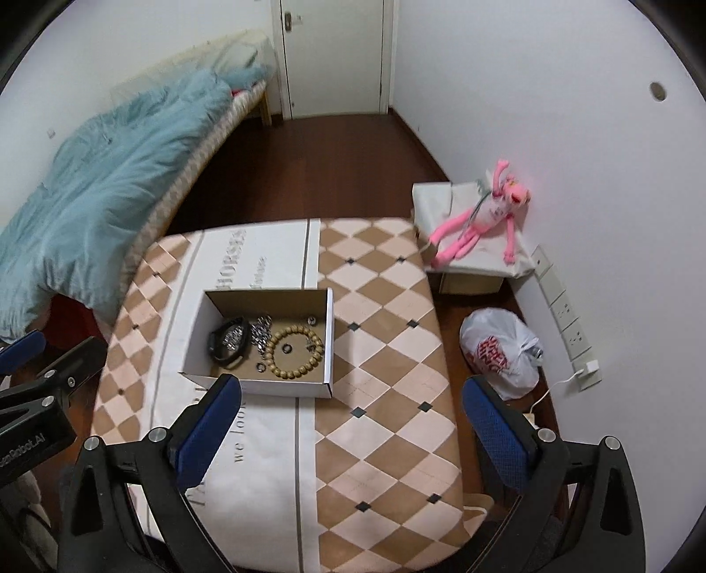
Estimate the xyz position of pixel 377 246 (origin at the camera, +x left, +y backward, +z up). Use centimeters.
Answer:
(-4.7, -46.1, 9.2)

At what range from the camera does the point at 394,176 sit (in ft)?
4.558

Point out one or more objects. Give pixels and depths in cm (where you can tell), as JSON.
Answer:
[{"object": "blue duvet", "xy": [102, 199]}, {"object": "black band", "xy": [227, 346]}, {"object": "pink plush toy", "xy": [481, 221], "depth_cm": 78.4}, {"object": "silver chain", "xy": [261, 333]}, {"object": "wooden bead bracelet", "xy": [294, 355]}, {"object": "white lettered strip", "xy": [384, 397], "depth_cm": 32.2}]

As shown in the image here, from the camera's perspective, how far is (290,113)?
192.6 centimetres

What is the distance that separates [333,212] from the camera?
1206 mm

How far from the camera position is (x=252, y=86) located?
1272 millimetres

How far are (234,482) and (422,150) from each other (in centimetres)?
183.1

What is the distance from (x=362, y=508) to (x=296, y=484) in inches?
3.21

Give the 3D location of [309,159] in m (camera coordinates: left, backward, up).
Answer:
(0.256, -1.505, 0.867)

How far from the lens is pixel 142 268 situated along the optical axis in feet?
1.460

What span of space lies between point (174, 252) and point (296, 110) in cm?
212.7

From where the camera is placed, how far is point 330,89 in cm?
178.0

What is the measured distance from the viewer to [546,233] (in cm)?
62.4

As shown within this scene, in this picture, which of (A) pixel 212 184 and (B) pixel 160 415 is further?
(A) pixel 212 184

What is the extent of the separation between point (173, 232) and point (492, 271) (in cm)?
144.6

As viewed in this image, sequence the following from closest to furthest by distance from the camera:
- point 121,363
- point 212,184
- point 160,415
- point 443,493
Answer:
point 443,493 → point 160,415 → point 121,363 → point 212,184

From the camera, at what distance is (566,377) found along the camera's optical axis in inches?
22.38

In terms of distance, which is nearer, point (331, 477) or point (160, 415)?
point (331, 477)
